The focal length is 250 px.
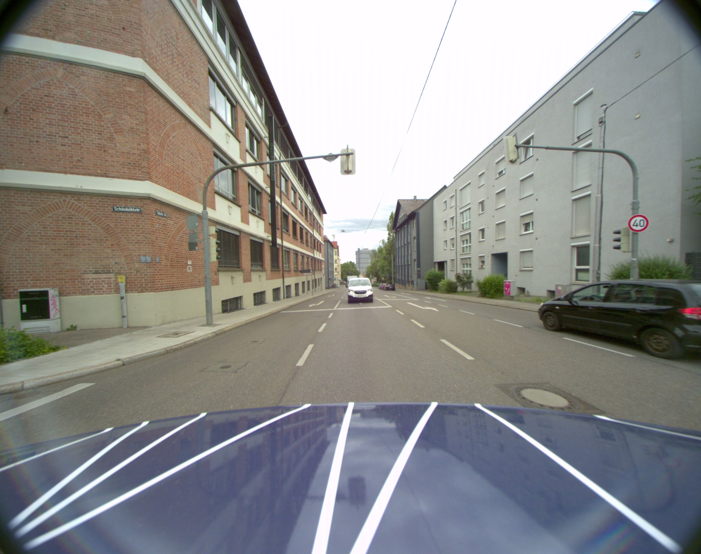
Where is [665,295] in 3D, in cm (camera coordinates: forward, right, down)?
(549, 701, 36)

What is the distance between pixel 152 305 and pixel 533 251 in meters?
22.3

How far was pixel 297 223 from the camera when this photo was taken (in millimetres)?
29567

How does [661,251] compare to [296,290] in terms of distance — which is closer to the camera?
[661,251]

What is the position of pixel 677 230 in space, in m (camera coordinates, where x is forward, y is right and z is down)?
(9.89, 13.09, -2.00)

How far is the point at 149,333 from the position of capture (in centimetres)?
758

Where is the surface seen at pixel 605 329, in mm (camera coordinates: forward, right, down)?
(5503, 5681, 1114)

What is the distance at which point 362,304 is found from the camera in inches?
662

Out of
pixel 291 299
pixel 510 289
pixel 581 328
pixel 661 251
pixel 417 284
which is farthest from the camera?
pixel 417 284

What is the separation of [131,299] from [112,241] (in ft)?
5.96

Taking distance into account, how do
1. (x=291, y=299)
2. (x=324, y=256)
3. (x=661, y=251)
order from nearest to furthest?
1. (x=661, y=251)
2. (x=291, y=299)
3. (x=324, y=256)

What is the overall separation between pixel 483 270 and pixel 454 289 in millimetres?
3441

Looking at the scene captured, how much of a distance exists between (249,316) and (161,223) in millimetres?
5376

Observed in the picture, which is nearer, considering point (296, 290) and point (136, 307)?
point (136, 307)

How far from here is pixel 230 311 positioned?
1316 centimetres

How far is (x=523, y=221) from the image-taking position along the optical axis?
62.2ft

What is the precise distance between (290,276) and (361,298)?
10.6m

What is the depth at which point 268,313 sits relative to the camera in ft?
42.4

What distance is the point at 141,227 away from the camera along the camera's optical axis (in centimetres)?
767

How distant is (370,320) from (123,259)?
845 cm

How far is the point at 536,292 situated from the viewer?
17.5m

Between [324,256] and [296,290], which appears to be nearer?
[296,290]

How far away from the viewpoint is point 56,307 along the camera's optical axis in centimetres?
695
